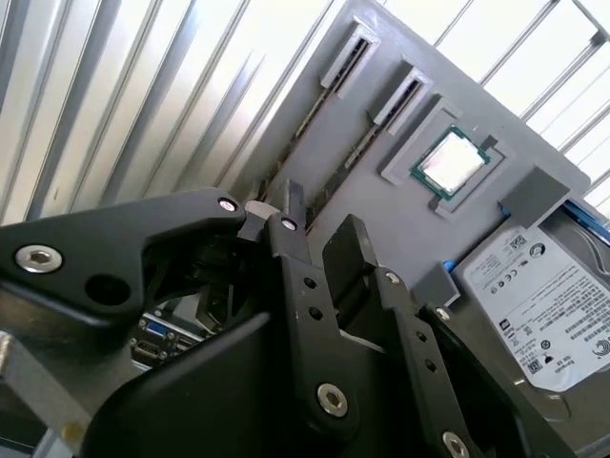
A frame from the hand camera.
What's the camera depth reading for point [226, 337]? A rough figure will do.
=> 7 cm
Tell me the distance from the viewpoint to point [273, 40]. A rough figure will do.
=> 22 cm
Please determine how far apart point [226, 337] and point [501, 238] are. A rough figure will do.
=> 24 cm
